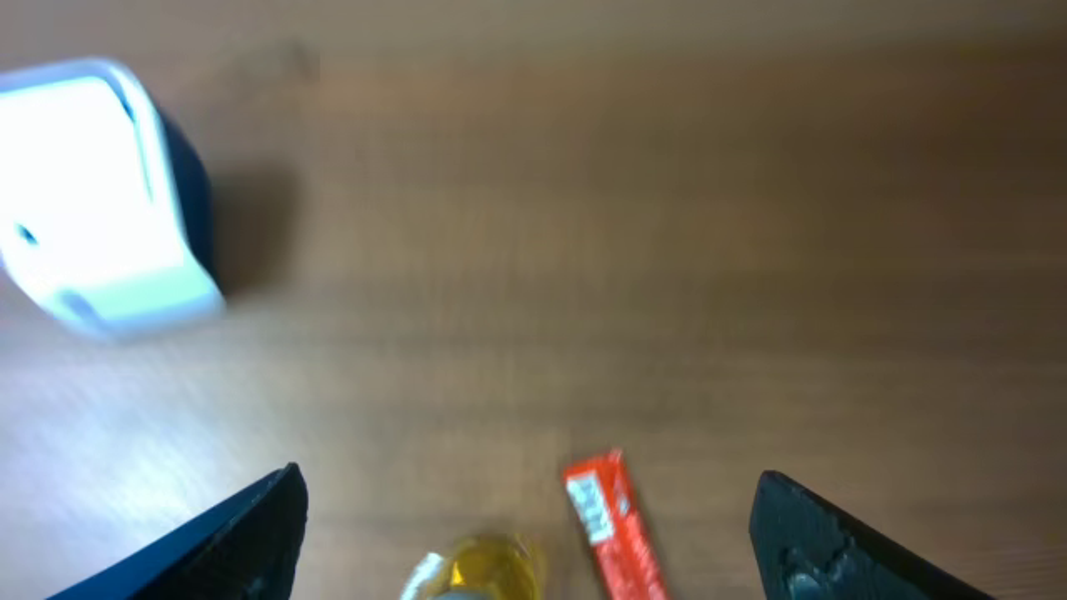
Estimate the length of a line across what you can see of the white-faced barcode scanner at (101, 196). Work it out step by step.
Real size: about 15.1 cm
Edge pixels: (84, 59), (119, 336)
Size in pixels = sqrt((119 - 84)^2 + (336 - 59)^2) = 279 px
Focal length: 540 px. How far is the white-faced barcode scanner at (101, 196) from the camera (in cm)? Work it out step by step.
Depth = focal length * real size / size in pixels = 540 * 15.1 / 279 = 29.2 cm
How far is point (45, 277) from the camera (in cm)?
28.5
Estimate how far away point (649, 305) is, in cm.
31.8
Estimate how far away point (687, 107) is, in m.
0.371
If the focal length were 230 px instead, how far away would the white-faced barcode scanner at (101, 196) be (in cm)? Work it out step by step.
Depth = focal length * real size / size in pixels = 230 * 15.1 / 279 = 12.4 cm
